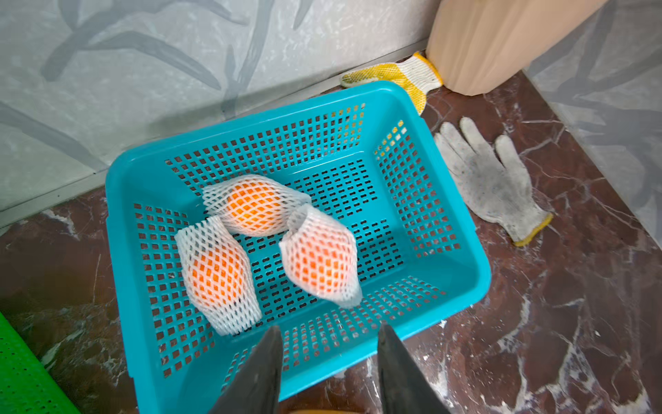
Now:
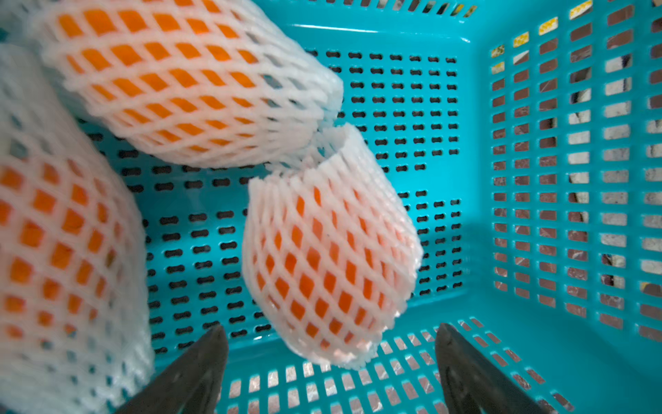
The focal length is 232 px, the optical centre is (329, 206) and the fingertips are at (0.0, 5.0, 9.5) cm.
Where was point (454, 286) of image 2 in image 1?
[398, 264]
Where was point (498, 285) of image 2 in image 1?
[417, 255]
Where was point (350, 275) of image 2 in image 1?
[327, 263]
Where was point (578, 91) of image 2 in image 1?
[412, 152]
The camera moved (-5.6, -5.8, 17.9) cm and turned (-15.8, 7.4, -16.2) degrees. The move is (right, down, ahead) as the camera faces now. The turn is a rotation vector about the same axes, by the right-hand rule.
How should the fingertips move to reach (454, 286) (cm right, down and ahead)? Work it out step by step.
Match in image 1: (398, 264)
Lens distortion: small
Without the rotation = (398, 264) rotated by (15.8, -7.4, 16.2) degrees = (356, 211)
Parallax in x = 356 - 454 = -98 px
Pixels from centre = 356 - 329 = 27 px
Depth = (focal length * move right - pixels from centre * move ahead) / parallax = (232 * (-5.6) - 27 * 17.9) / (-98) = (-1299.2 - 483.3) / (-98) = -1782.5 / (-98) = 18.2 cm
Right of the camera ~ 9.8 cm
Down from the camera ~ 5.9 cm
Offset = (right, down, depth) - fingertips = (9.8, 5.9, 18.2) - (0.0, 5.0, 9.5) = (9.8, 0.9, 8.7) cm
Between the fingers? no
